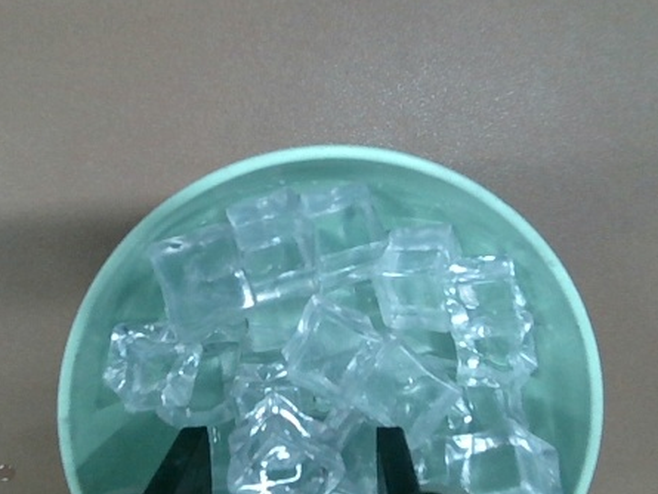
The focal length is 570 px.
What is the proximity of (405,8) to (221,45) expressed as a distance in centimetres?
6.0

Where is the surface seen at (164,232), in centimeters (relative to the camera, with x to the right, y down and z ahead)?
(-4.0, -0.3, 14.0)

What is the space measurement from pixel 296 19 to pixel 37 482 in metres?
0.180

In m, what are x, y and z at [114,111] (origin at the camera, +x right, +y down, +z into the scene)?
(-0.069, -0.044, 0.184)

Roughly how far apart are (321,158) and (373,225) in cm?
3.2

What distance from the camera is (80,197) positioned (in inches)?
7.35

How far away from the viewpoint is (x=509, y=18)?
0.604 ft

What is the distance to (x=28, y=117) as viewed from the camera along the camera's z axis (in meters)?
0.183

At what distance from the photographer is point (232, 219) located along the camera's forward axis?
0.149 metres

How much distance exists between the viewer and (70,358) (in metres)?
0.139

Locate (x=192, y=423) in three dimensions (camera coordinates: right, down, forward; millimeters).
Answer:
(-40, 51, 166)

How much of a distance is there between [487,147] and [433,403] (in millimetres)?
84

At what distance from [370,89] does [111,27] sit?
8.5 centimetres

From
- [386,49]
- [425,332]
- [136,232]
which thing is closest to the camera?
[136,232]

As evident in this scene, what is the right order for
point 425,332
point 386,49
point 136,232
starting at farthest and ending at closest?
point 386,49 → point 425,332 → point 136,232

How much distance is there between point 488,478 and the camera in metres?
0.162

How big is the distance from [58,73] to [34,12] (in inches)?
0.78

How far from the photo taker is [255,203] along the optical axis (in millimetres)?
147

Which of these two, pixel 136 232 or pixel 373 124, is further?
pixel 373 124

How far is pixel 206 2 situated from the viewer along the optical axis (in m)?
0.181

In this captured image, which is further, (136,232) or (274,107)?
(274,107)

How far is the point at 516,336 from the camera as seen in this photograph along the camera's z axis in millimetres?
156

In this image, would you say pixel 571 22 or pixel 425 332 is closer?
pixel 425 332
